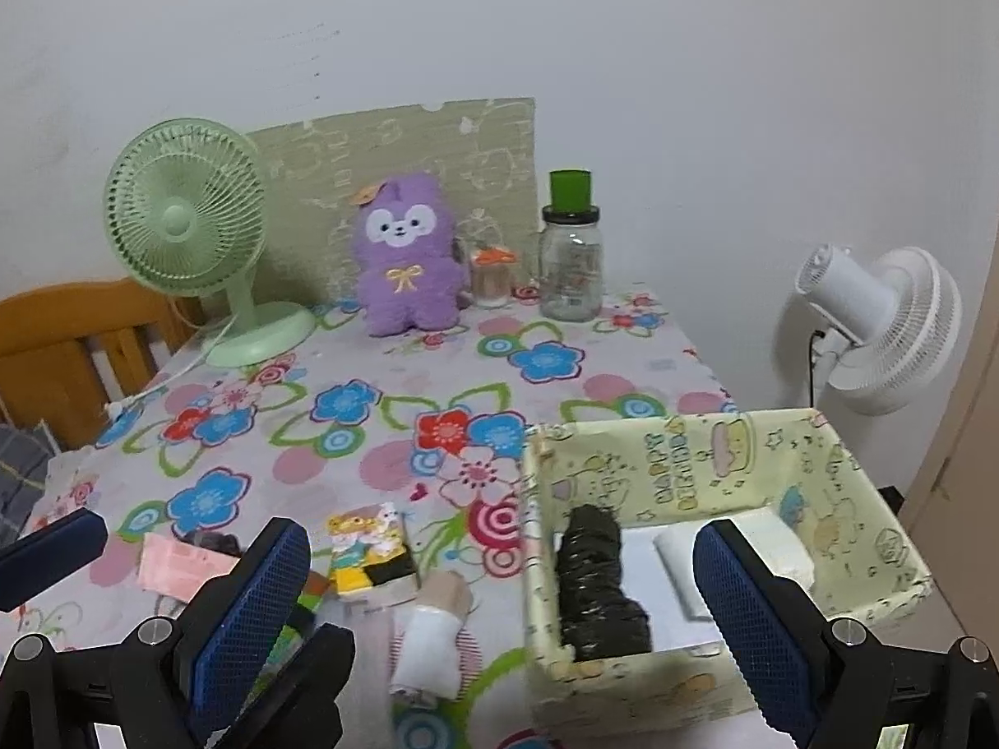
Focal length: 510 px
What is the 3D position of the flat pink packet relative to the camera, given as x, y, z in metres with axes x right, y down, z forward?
[-0.208, 0.118, 0.267]
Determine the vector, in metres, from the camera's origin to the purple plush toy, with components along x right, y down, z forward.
[-0.112, -0.162, 0.612]
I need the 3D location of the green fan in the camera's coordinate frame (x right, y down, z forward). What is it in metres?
[-0.342, -0.166, 0.463]
